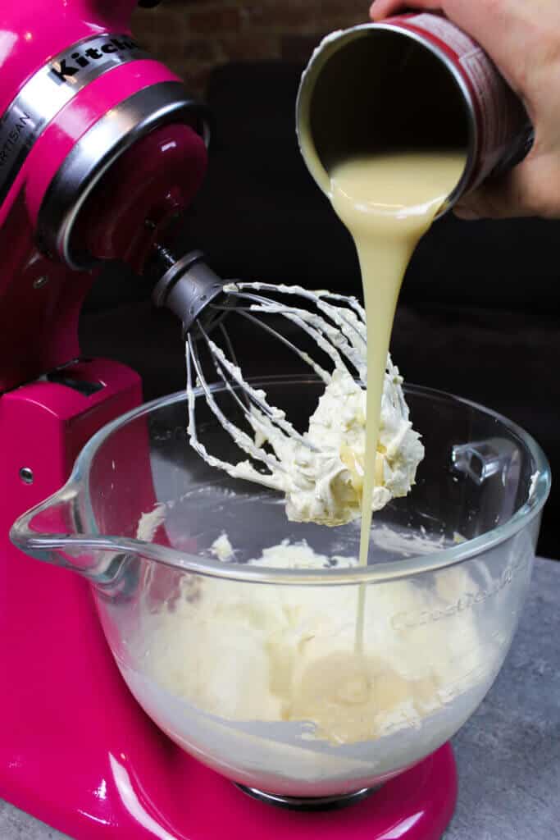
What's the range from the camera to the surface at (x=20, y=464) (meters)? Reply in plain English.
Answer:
Approximately 0.657 metres.
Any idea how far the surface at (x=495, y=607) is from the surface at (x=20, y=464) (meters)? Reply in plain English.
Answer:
My estimate is 0.231 metres.
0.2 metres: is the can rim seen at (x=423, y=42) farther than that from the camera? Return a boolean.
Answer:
true
